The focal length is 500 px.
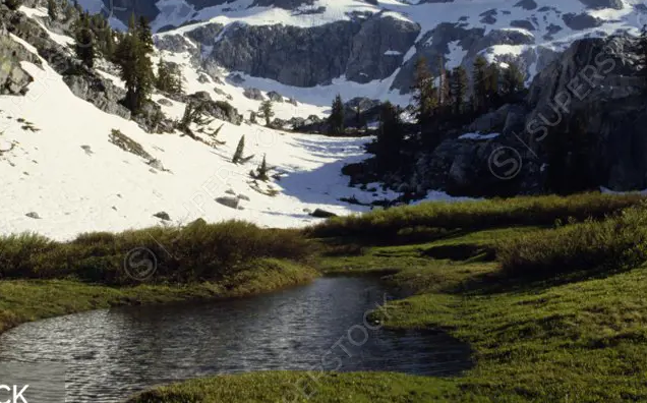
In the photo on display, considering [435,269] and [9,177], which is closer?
[435,269]

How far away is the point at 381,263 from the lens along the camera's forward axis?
40.5m

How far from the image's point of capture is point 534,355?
1331 cm

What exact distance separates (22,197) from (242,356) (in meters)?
37.1

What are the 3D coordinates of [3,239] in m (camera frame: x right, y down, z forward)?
(-19.05, 2.27, 29.16)

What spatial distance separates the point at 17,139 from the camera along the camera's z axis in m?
54.0

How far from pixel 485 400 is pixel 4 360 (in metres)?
14.1

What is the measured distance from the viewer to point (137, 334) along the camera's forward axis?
63.8 feet

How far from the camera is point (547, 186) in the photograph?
6838 centimetres

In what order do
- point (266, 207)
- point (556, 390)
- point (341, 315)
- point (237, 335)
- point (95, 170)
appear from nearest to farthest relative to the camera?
point (556, 390)
point (237, 335)
point (341, 315)
point (95, 170)
point (266, 207)

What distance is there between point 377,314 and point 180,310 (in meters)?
9.45

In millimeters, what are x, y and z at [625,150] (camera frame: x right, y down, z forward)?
(45885, -7875, 77870)

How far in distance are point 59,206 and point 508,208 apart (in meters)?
43.2

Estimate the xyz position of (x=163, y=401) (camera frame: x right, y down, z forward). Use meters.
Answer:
(-3.65, 4.53, 11.33)

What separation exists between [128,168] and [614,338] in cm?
5973

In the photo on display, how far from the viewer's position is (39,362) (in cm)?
1549

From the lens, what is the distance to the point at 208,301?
26.5 m

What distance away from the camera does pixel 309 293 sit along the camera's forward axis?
96.3 feet

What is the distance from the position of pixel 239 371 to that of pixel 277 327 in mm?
6110

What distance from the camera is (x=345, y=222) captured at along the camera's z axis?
186ft

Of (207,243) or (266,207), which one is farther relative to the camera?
(266,207)

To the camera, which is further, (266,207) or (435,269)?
(266,207)

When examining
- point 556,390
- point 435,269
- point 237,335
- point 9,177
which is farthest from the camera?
point 9,177
